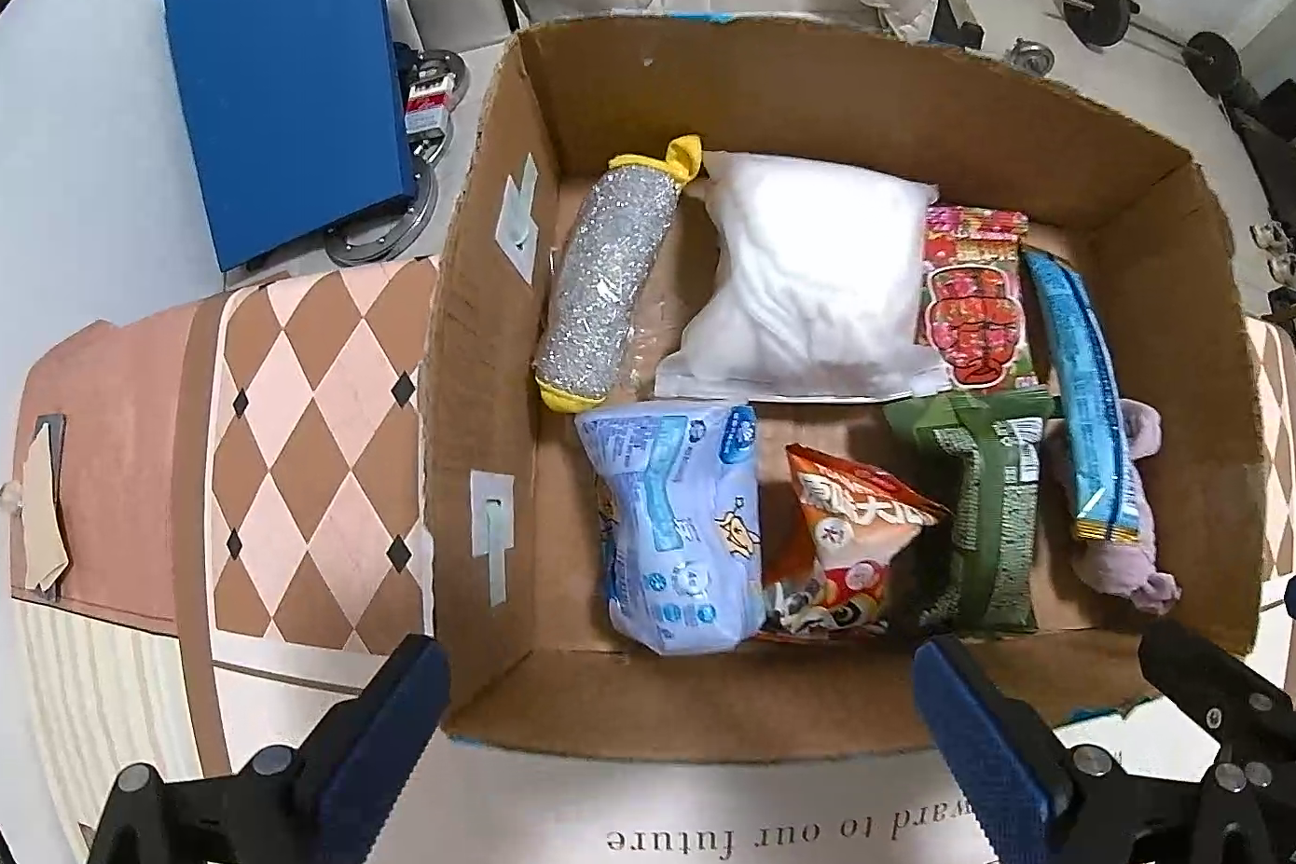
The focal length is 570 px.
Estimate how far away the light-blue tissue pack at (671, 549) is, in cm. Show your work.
Actual size ≈ 8.7 cm
Edge pixels: (664, 401), (676, 655)
Apparent size = √((676 - 664)² + (655 - 401)²) = 254 px
Distance = focal length · actual size / apparent size = 570 · 8.7 / 254 = 19.5 cm
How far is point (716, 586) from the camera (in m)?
0.189
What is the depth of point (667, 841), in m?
0.234
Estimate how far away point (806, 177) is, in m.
0.201
